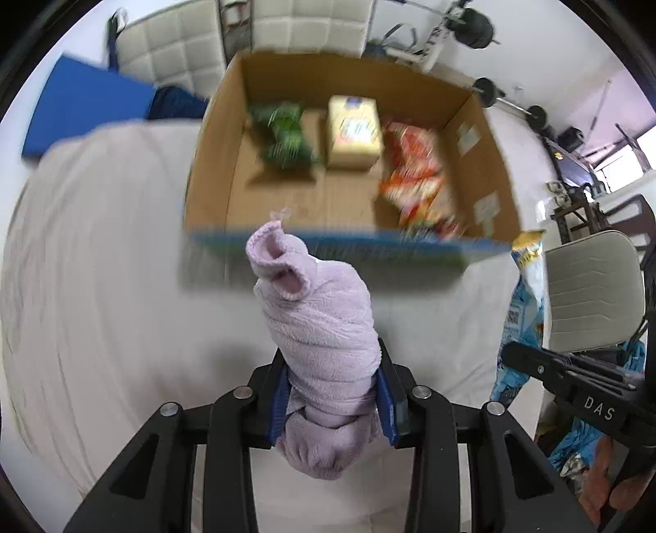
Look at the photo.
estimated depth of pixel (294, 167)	28.7 centimetres
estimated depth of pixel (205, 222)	21.5 centimetres
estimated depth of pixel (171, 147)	27.5 centimetres
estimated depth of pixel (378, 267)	28.6 centimetres
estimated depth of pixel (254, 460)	21.9 centimetres
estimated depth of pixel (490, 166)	23.5 centimetres
